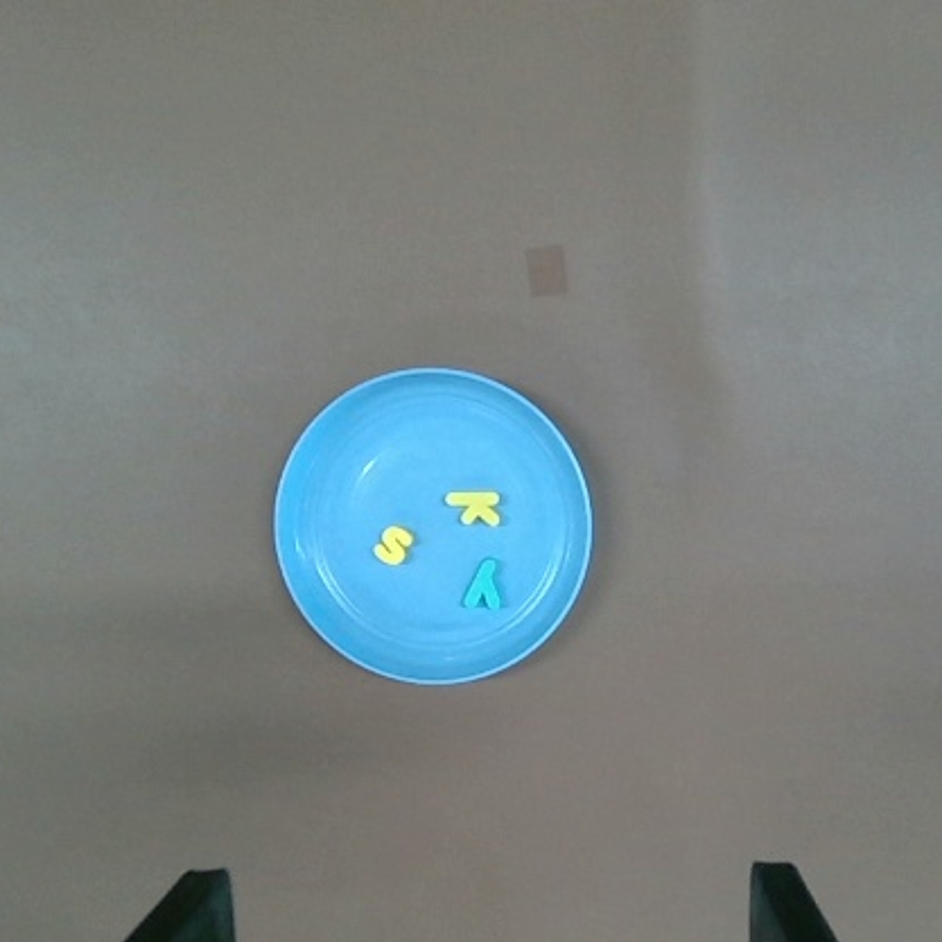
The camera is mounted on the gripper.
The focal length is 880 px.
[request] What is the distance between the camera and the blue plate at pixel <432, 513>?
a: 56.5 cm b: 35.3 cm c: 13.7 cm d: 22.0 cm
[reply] a
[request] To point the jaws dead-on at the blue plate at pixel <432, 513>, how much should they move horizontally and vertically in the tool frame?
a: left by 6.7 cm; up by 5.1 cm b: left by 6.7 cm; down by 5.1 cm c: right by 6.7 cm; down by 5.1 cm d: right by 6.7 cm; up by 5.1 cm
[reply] a
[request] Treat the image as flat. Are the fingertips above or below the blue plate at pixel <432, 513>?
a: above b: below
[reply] b
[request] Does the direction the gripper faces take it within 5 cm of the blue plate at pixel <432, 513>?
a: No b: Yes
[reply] a
